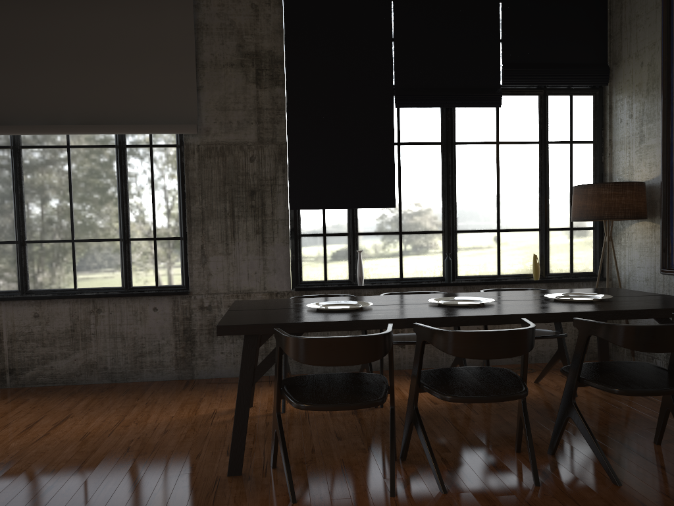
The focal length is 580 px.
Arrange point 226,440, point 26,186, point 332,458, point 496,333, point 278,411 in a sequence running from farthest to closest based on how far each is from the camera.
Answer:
point 26,186, point 226,440, point 332,458, point 278,411, point 496,333

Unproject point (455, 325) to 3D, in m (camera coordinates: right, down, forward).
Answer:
(0.81, 0.36, 3.96)

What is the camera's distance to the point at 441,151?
685 cm

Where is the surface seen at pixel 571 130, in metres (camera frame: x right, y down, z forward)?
(2.81, -1.69, 6.98)

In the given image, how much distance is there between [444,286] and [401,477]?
3337 millimetres

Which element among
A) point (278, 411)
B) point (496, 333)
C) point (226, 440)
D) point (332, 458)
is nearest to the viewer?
point (496, 333)

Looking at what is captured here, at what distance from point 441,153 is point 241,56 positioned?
2.53 metres

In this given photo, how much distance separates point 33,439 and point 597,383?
4266 millimetres

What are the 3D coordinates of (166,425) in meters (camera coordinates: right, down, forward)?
(-1.45, 1.30, 4.94)

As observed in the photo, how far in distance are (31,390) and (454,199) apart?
5.17 metres

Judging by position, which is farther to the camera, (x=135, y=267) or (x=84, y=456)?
(x=135, y=267)

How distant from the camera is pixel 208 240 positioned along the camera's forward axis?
6.54 m

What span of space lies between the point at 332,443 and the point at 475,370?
1.22 metres

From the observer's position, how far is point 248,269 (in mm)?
6600

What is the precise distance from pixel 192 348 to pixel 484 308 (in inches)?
141

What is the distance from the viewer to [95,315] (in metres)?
6.46

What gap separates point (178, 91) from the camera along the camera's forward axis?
6387 millimetres

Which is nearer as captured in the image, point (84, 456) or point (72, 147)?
point (84, 456)

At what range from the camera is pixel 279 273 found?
664cm

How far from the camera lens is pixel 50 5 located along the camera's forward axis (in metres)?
6.19

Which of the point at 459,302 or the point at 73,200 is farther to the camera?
the point at 73,200

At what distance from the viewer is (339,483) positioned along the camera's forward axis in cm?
370

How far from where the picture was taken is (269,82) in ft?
21.4
